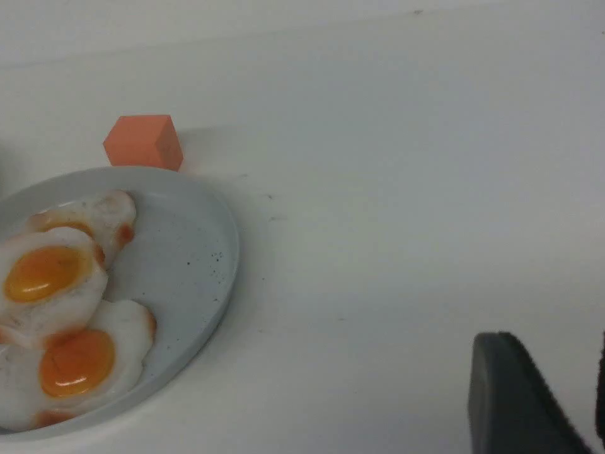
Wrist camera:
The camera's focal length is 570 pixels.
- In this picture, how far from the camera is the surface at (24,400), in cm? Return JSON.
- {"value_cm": 27.2}
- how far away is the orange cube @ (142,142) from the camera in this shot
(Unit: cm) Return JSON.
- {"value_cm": 37.2}
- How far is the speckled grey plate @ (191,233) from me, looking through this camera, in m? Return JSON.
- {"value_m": 0.350}
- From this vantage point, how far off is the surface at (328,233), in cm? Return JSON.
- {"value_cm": 33.8}
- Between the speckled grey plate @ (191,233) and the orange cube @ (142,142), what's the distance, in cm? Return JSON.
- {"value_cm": 7.1}
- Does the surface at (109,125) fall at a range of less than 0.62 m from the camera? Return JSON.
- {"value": true}
